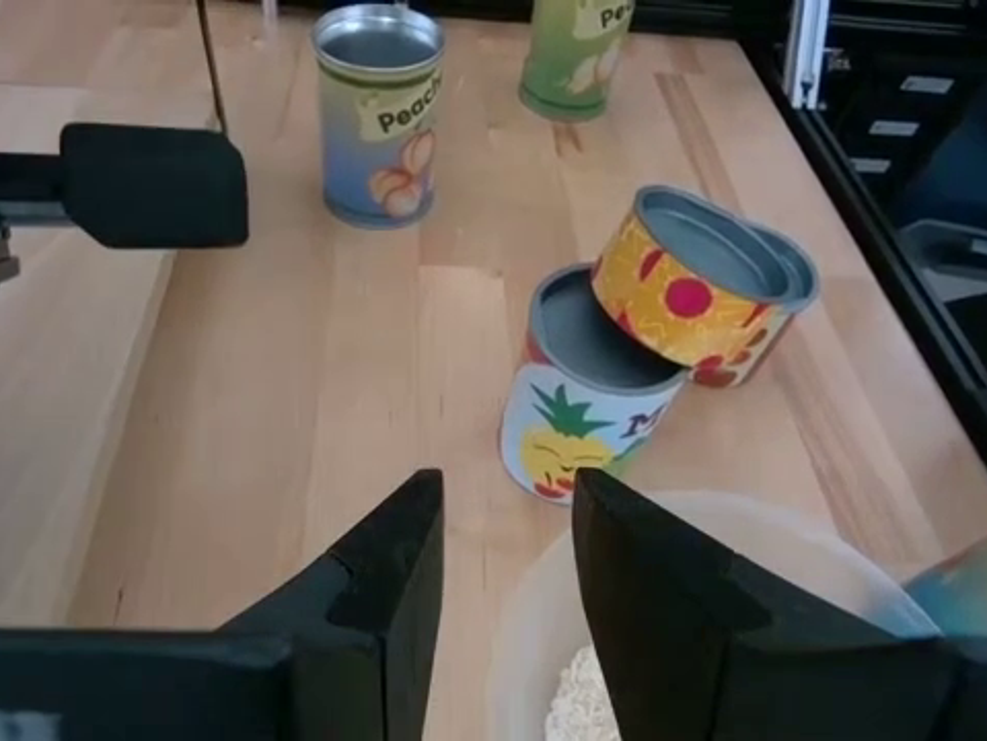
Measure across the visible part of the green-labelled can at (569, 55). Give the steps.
Physical span ≈ 6.0 cm
Edge pixels: (531, 49), (618, 64)
Apparent span = √((618 - 531)² + (64 - 49)²) = 88 px
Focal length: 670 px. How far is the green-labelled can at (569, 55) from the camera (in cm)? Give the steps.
Depth = focal length × physical span / apparent span = 670 × 6.0 / 88 = 45.7 cm
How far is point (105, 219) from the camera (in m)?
0.147
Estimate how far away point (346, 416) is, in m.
0.309
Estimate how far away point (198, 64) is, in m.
0.483
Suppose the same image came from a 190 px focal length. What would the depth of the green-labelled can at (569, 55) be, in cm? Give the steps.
Depth = focal length × physical span / apparent span = 190 × 6.0 / 88 = 13.0 cm
